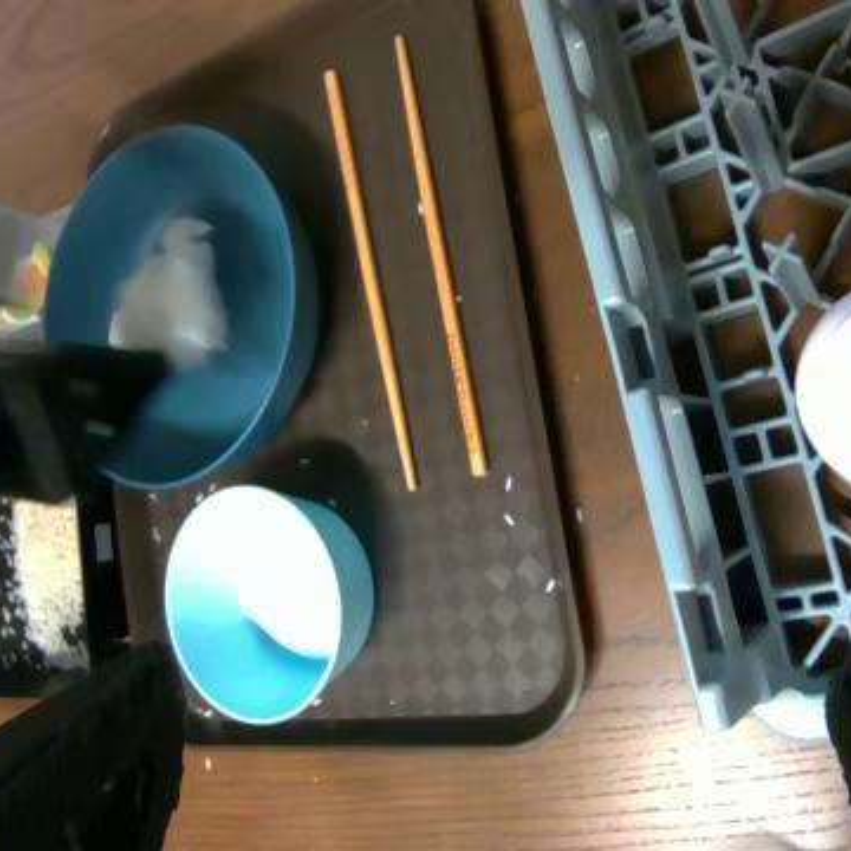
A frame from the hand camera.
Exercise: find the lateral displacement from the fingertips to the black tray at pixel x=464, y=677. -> Maybe 1.7 centimeters to the left.
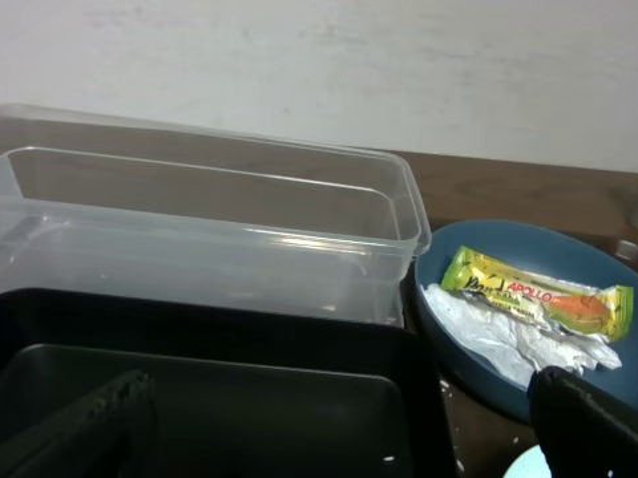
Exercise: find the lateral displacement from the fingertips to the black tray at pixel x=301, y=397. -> Maybe 2.4 centimeters to the left.
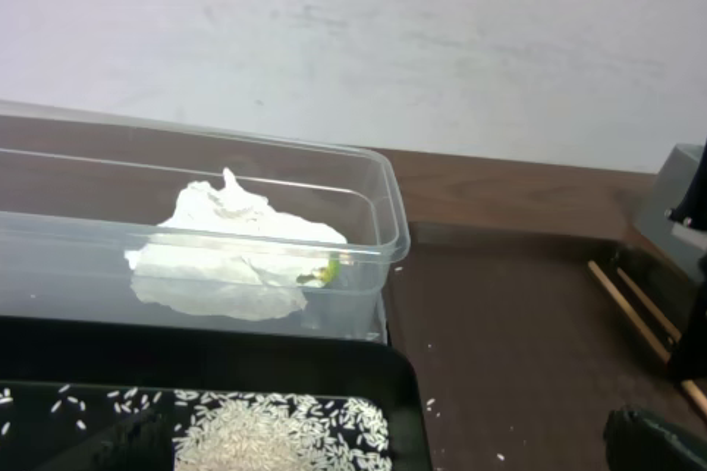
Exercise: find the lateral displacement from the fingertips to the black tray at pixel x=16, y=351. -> Maybe 19.5 centimeters to the left.
